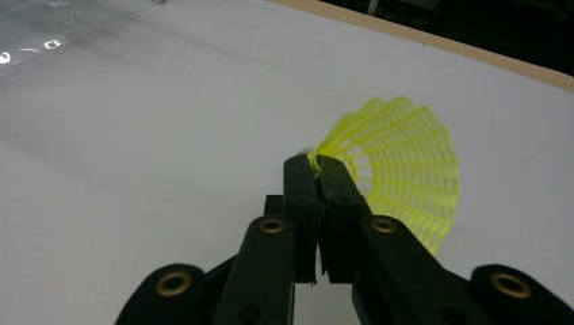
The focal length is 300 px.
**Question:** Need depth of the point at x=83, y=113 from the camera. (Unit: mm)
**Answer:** 217 mm

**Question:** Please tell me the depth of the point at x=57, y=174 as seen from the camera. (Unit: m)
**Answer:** 0.182 m

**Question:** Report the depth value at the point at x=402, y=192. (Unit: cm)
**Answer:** 16.2 cm

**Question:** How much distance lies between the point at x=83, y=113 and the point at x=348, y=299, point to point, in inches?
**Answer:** 8.8 in

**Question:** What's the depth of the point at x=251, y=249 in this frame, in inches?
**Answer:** 2.5 in

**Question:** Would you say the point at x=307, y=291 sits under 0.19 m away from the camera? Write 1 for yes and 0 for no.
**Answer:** 1

